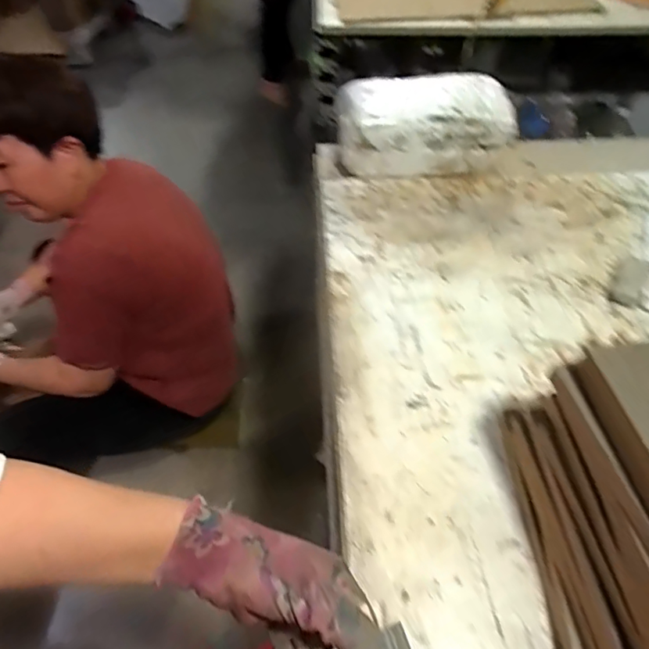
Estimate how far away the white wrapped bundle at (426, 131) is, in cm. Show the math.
Edge pixels: (338, 131), (516, 119)
Physical size: about 26.5 cm
Size in the image = sqrt((516 - 338)^2 + (131 - 119)^2) = 178 px
Focal length: about 500 px
Distance from the camera = focal length * physical size / size in the image = 500 * 26.5 / 178 = 74.4 cm
